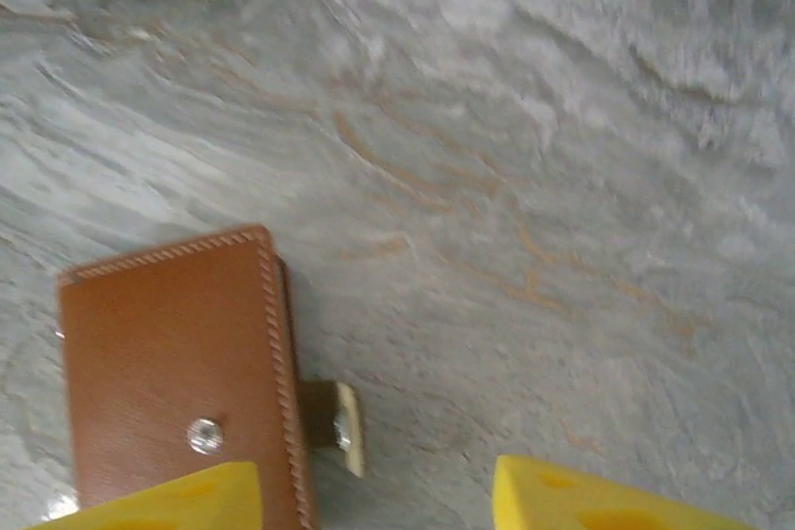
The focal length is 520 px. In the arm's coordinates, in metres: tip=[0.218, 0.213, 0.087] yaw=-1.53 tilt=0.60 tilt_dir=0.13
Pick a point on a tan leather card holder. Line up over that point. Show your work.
Tan leather card holder: pixel (177, 340)
Where the gripper would land: (391, 435)
Error right in the image ≈ -0.056 m
Error up in the image ≈ 0.029 m
Image right, in the arm's axes = (cos(yaw), sin(yaw)) = (cos(-1.53), sin(-1.53)) = (0.041, -0.999)
Image up, in the arm's axes = (-sin(yaw), cos(yaw)) = (0.999, 0.041)
Move = error right × image right + error up × image up = -0.056 × (0.041, -0.999) + 0.029 × (0.999, 0.041) = (0.027, 0.057) m
New position = tip + move = (0.218, 0.213) + (0.027, 0.057) = (0.245, 0.270) m
Distance to move = √(0.027² + 0.057²) = 0.063 m
Lined up before the move (within 0.02 m)? 0.063 ≥ 0.02, so no
